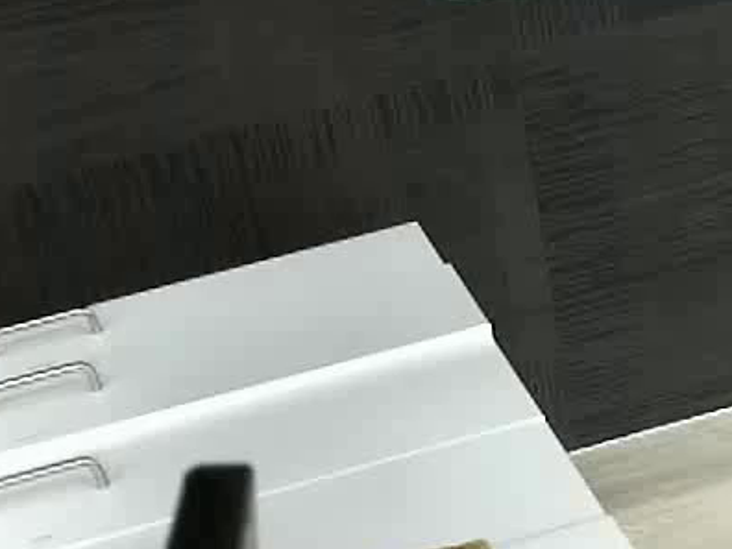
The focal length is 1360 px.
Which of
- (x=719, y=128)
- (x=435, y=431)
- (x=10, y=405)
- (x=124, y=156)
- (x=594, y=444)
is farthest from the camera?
(x=594, y=444)

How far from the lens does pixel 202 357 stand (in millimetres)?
1206

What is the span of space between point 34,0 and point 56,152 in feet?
0.508

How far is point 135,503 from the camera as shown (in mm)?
1007

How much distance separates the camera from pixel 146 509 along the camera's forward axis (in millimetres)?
999

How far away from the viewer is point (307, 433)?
1.055m

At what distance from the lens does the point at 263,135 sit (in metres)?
1.453

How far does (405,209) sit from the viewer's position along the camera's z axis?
1.518 meters

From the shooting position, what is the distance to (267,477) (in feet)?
3.312

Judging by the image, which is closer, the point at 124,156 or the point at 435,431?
the point at 435,431

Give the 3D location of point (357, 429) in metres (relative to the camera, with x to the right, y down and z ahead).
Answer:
(-0.007, 0.121, 1.045)

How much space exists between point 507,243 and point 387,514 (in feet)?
2.221

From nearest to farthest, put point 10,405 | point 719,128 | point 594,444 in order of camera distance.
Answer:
point 10,405, point 719,128, point 594,444

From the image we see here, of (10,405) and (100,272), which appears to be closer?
(10,405)

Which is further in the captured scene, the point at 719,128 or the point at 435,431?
the point at 719,128

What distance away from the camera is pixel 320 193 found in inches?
58.63

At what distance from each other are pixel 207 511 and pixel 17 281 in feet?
4.482

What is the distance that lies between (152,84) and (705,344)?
0.740m

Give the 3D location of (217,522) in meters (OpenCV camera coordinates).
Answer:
(-0.015, 0.026, 0.138)

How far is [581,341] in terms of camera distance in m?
1.627

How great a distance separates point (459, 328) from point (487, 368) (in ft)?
0.239

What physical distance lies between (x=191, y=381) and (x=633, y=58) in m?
0.647

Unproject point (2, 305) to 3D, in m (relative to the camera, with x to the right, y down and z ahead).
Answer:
(-0.392, 0.035, 1.467)
